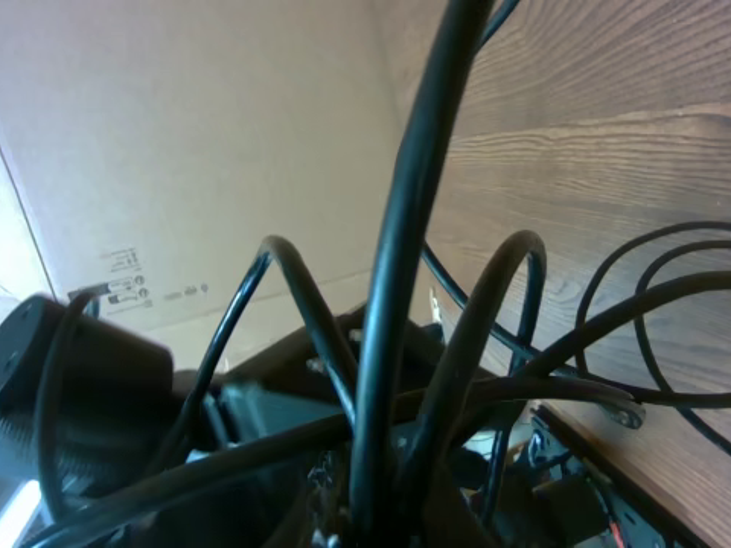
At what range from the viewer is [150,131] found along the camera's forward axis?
86.1cm

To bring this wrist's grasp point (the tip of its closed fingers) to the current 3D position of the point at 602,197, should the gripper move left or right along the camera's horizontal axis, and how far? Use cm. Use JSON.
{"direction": "right", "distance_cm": 20.2}

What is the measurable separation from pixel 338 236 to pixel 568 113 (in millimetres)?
594

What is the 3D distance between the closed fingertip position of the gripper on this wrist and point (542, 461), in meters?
0.574

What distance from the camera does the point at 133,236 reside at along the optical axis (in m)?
0.877

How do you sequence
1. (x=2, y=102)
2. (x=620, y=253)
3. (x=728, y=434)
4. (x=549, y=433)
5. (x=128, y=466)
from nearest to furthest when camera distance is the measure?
(x=128, y=466) → (x=728, y=434) → (x=620, y=253) → (x=549, y=433) → (x=2, y=102)

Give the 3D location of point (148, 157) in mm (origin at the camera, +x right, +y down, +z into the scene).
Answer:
(-368, -199, 866)

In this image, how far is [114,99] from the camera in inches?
33.06

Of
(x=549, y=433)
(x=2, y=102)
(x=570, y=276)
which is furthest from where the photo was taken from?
(x=2, y=102)

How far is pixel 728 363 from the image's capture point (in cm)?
33.1

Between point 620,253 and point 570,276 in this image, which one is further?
point 570,276

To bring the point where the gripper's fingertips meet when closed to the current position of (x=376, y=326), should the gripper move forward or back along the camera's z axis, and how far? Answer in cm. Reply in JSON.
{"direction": "back", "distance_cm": 2.2}

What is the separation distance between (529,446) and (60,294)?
78.3 cm

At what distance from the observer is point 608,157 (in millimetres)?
399

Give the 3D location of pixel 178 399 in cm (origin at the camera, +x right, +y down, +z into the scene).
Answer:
(-7.9, 5.3, 21.6)

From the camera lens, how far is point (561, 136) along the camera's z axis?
0.455m

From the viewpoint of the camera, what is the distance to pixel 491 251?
0.683 metres

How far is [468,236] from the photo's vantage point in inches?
29.30

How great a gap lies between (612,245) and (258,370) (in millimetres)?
366

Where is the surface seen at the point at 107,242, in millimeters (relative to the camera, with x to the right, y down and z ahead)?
(-437, -53, 869)

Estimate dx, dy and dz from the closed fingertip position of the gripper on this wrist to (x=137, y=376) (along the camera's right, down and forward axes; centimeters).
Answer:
(-9.8, 0.7, 11.0)

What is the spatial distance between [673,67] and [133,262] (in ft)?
2.758

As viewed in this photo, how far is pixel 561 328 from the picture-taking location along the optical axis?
1.802ft

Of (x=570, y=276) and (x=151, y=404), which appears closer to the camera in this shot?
(x=151, y=404)

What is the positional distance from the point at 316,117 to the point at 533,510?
740 millimetres

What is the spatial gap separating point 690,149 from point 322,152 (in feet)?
2.332

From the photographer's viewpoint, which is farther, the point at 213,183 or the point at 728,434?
the point at 213,183
